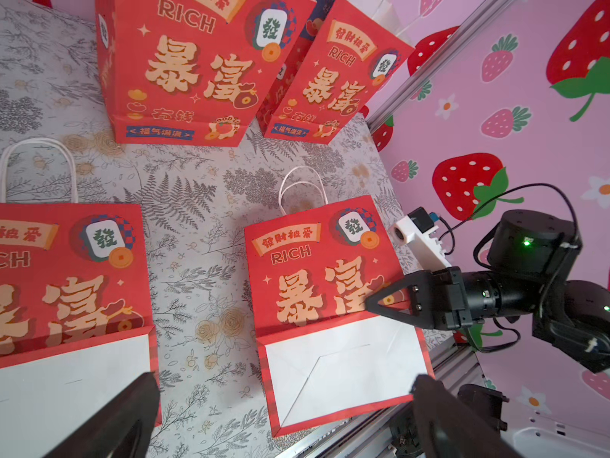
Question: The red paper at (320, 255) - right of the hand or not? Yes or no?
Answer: yes

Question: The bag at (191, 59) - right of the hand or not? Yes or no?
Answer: no

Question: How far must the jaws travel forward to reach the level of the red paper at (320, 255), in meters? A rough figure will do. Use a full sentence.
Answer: Looking down the gripper's axis, the fingertips are behind the red paper at (320, 255) by 0.23 m.

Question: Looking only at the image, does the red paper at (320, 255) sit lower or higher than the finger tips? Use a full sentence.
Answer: In the image, the red paper at (320, 255) appears higher than the finger tips.

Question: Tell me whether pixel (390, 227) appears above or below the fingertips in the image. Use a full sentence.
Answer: In the image, pixel (390, 227) is above the fingertips.

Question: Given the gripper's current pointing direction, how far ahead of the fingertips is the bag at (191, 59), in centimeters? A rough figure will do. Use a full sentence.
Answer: For the fingertips to be even with the bag at (191, 59), the arm must advance 31 cm.

